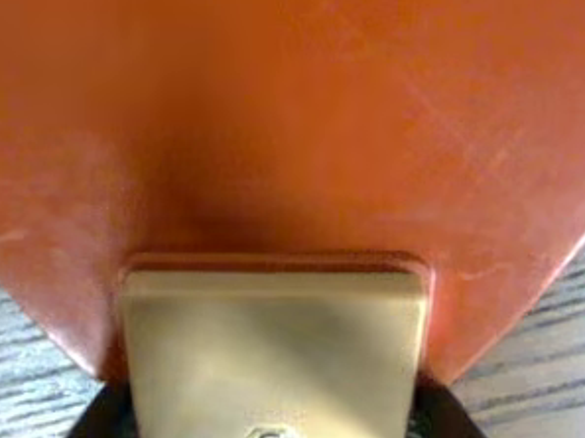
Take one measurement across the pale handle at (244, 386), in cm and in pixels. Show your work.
Physical size: about 3.0 cm
Opposite edges: (132, 386), (414, 386)
Apparent size = 414 - 132 = 282 px
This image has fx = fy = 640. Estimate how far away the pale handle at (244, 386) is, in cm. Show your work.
Depth = focal length * physical size / apparent size = 640 * 3.0 / 282 = 6.8 cm
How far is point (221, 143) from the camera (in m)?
0.067
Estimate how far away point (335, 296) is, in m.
0.066
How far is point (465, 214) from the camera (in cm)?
7.1
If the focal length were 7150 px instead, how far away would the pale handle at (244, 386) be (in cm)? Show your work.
Depth = focal length * physical size / apparent size = 7150 * 3.0 / 282 = 76.1 cm
